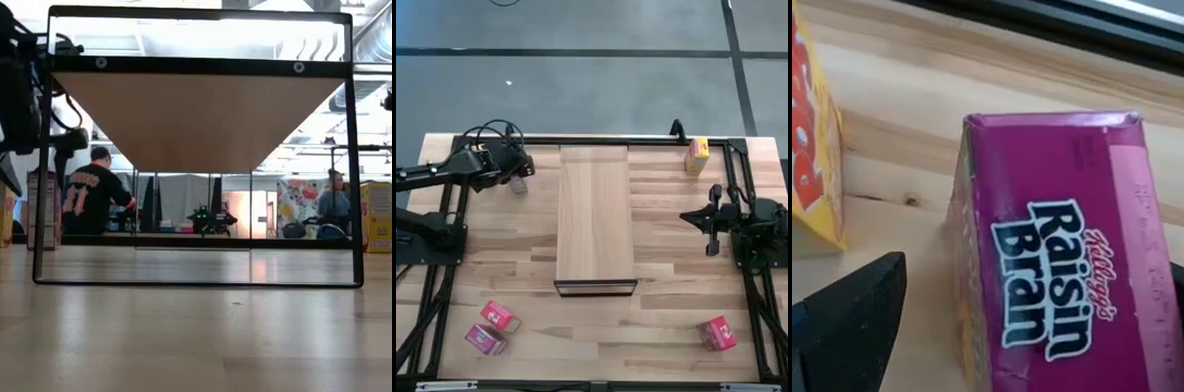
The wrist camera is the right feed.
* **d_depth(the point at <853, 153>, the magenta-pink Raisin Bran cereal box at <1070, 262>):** 12.6 cm
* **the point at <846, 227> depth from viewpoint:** 19.2 cm
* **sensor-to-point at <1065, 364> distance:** 7.1 cm
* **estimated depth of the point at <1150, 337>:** 7.5 cm
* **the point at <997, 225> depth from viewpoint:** 7.6 cm
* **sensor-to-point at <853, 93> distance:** 20.9 cm
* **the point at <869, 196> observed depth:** 19.8 cm
